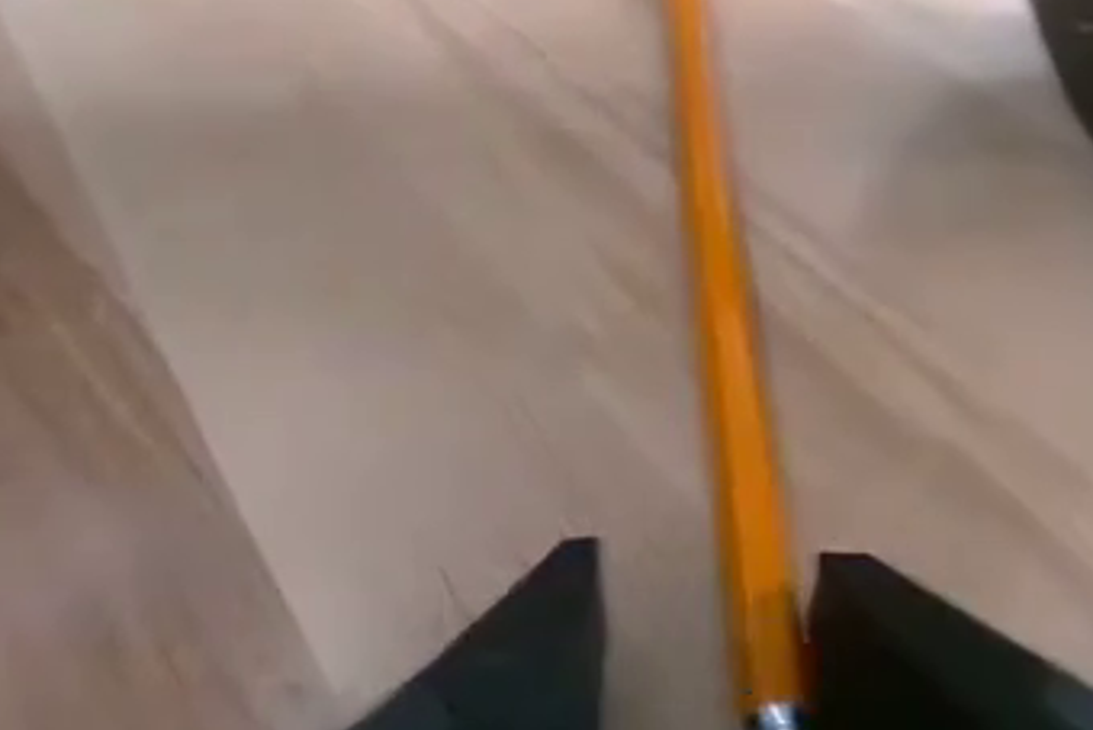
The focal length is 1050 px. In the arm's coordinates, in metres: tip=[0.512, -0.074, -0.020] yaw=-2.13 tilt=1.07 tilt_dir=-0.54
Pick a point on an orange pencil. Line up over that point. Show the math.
Orange pencil: at (718, 303)
Where the gripper would land: (717, 576)
Gap right in the image ~ 0.000 m
Gap up in the image ~ 0.017 m
Image right, in the arm's axes = (cos(yaw), sin(yaw)) = (cos(-2.13), sin(-2.13)) = (-0.531, -0.848)
Image up, in the arm's axes = (-sin(yaw), cos(yaw)) = (0.848, -0.531)
Move = gap right * image right + gap up * image up = 0.000 * (-0.531, -0.848) + 0.017 * (0.848, -0.531) = (0.014, -0.009) m
Goal = tip + move = (0.512, -0.074) + (0.014, -0.009) = (0.526, -0.083) m
Length of the move = sqrt(0.014**2 + (-0.009)**2) = 0.017 m
Lined up already (within 0.02 m)? 0.017 < 0.02, so yes
